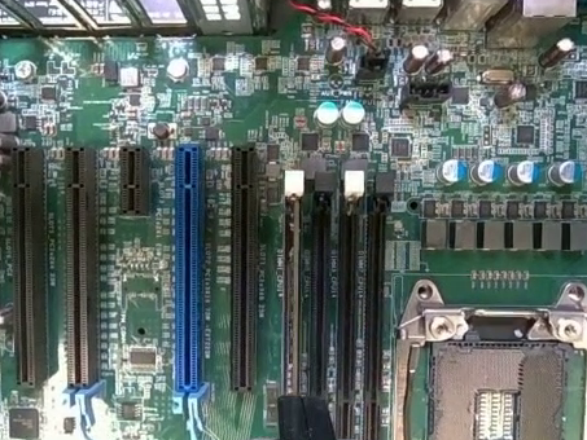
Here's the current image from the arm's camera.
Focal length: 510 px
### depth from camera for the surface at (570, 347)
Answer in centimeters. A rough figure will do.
19 centimeters

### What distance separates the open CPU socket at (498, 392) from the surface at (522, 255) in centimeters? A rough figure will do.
5 centimeters

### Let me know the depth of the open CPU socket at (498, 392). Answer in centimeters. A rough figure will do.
19 centimeters

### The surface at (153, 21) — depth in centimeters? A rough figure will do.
18 centimeters

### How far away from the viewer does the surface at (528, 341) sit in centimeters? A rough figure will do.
19 centimeters

